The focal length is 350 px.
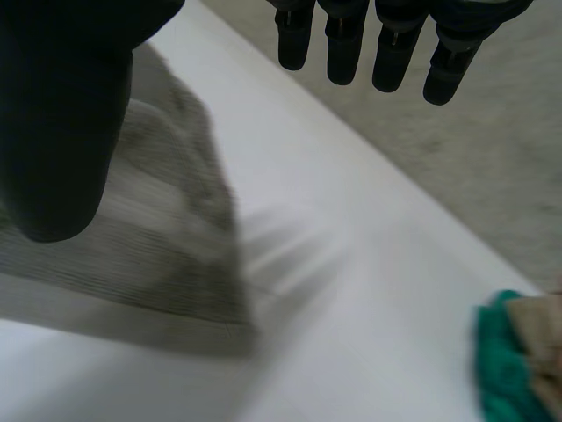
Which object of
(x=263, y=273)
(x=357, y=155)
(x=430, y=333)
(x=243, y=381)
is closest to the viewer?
(x=243, y=381)

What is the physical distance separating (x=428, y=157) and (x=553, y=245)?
0.244 meters

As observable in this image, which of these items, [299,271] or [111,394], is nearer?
[111,394]

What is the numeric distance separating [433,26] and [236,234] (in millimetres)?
541

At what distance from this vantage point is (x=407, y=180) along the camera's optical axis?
2.108 ft

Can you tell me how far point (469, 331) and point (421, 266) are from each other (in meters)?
0.082

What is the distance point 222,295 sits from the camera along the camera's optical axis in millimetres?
224

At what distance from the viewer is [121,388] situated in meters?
0.160

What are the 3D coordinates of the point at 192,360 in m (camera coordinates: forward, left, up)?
(0.185, 0.046, -0.081)

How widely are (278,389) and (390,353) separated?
110 millimetres

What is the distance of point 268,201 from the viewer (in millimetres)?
332

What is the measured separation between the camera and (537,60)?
1.708ft

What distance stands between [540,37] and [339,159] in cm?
35.2

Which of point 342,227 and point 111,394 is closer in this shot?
point 111,394

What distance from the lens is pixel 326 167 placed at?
1.534ft

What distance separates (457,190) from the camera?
62.1 centimetres

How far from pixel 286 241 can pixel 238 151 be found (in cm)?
12.4

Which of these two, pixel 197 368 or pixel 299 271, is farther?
pixel 299 271

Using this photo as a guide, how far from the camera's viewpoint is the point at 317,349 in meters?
0.231

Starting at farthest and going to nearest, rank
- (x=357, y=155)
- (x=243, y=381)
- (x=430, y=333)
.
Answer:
(x=357, y=155)
(x=430, y=333)
(x=243, y=381)

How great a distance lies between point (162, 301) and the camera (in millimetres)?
203

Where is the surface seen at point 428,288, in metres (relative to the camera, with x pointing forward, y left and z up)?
(0.370, -0.162, -0.086)

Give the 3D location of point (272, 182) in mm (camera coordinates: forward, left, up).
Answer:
(362, 6, 27)
